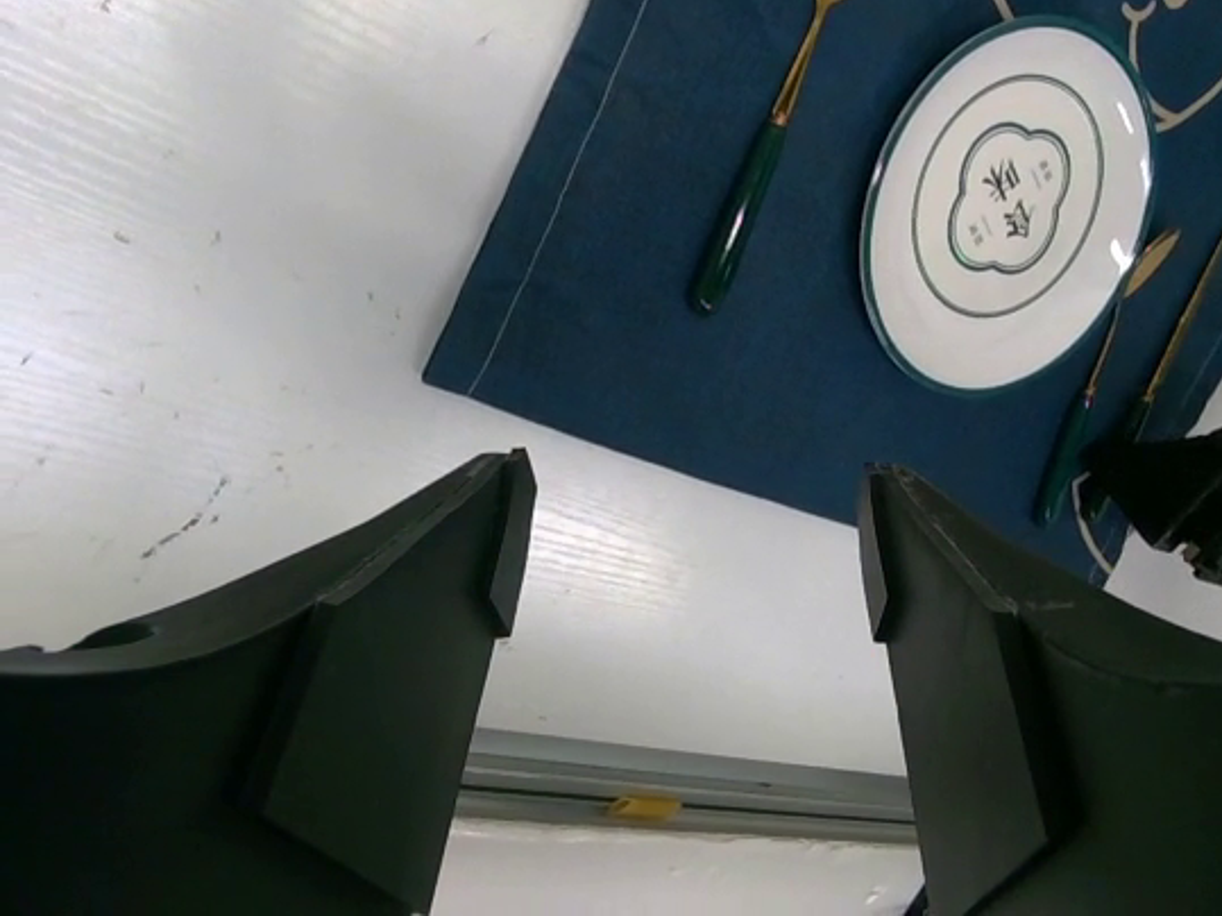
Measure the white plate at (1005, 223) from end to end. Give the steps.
True span: about 17.5 cm
Edge pixels: (937, 383), (1079, 30)
Apparent span = sqrt((1079 - 937)^2 + (383 - 30)^2) = 380 px
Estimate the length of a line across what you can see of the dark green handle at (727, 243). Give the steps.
True span: about 8.1 cm
Edge pixels: (700, 311), (775, 126)
Apparent span = sqrt((775 - 700)^2 + (311 - 126)^2) = 200 px
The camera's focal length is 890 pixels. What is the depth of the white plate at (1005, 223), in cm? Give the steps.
Distance from the camera = focal length * true span / apparent span = 890 * 17.5 / 380 = 41.0 cm
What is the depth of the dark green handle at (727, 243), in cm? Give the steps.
Distance from the camera = focal length * true span / apparent span = 890 * 8.1 / 200 = 36.0 cm
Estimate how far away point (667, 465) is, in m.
0.396
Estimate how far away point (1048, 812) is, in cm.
6.8
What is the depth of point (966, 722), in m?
0.091
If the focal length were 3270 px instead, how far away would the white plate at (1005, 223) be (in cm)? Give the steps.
Distance from the camera = focal length * true span / apparent span = 3270 * 17.5 / 380 = 150.6 cm
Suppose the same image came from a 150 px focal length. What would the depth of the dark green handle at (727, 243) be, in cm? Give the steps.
Distance from the camera = focal length * true span / apparent span = 150 * 8.1 / 200 = 6.1 cm
